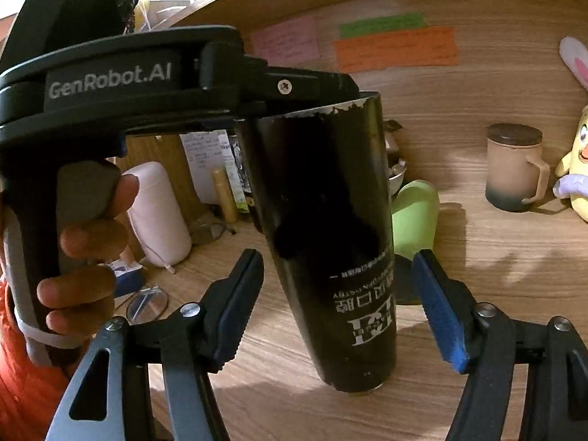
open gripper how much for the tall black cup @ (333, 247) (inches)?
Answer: Just about 2.2 in.
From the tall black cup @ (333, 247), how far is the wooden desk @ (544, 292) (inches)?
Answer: Just about 10.2 in.
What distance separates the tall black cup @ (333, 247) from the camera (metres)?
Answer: Roughly 0.108 m.
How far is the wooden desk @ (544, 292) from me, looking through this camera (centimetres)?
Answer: 21.5 cm from the camera.
